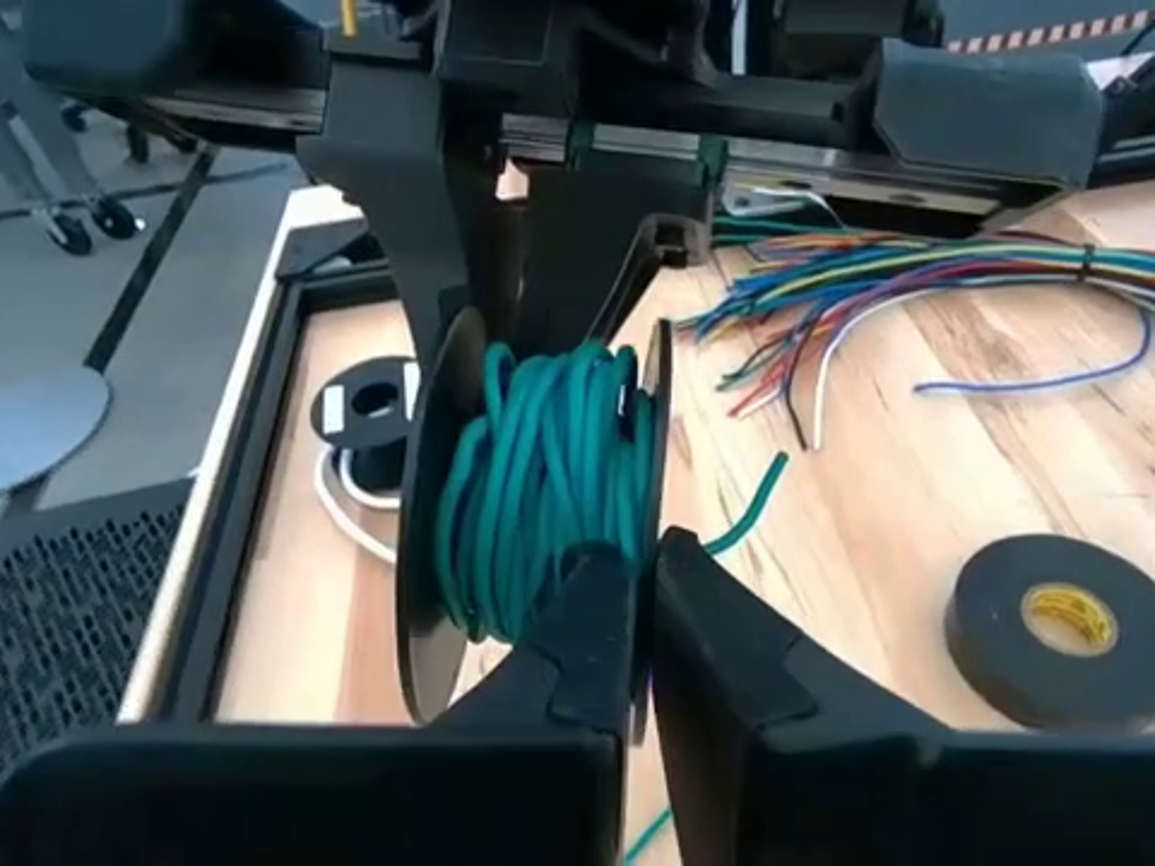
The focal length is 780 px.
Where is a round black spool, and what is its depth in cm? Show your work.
Location: (362, 405)
Edges: (364, 362), (364, 487)
Apparent span = 487 - 362 = 125 px
Actual span: about 6.7 cm
Distance = focal length * actual span / apparent span = 780 * 6.7 / 125 = 41.8 cm
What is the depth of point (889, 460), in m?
0.367
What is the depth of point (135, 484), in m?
1.506
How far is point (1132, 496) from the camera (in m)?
0.336
